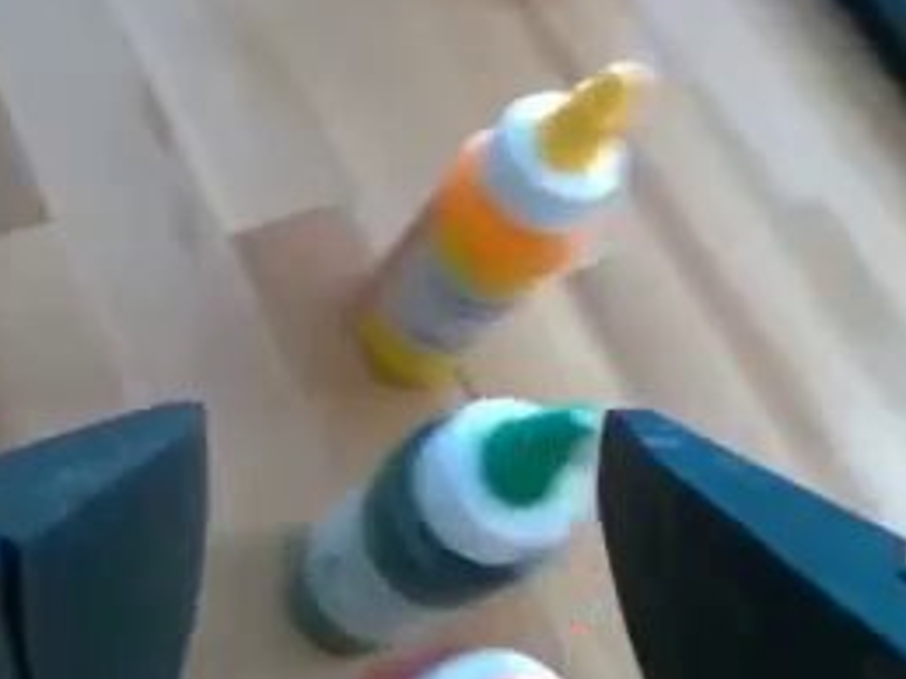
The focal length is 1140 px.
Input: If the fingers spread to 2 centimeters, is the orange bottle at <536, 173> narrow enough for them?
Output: no
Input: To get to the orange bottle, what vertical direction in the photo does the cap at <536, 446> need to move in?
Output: up
